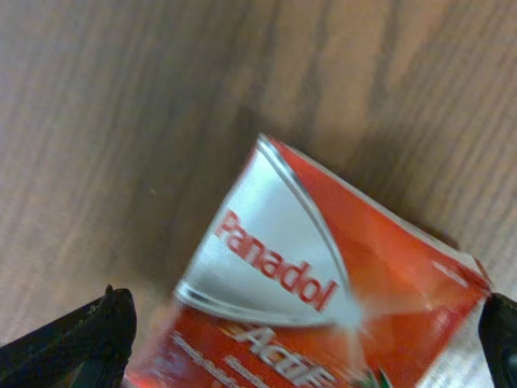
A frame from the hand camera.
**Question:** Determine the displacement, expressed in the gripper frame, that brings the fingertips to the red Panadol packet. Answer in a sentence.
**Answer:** Travel 0.006 meters right, 0.010 meters up and 0.002 meters back.

